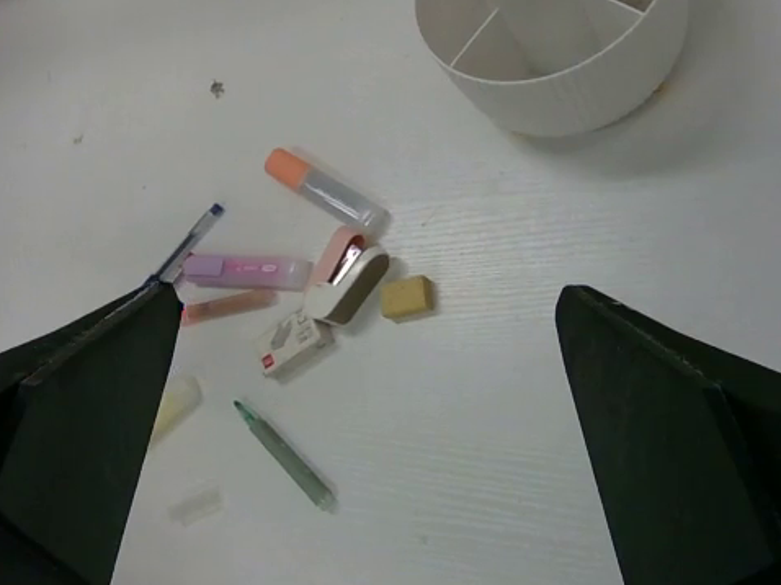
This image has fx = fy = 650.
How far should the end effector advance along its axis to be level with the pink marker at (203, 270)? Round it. 9 inches
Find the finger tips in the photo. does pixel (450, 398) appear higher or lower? lower
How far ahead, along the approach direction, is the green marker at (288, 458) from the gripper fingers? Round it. 3 inches
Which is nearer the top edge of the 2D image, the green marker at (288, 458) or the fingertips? the fingertips
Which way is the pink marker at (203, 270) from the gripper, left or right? left
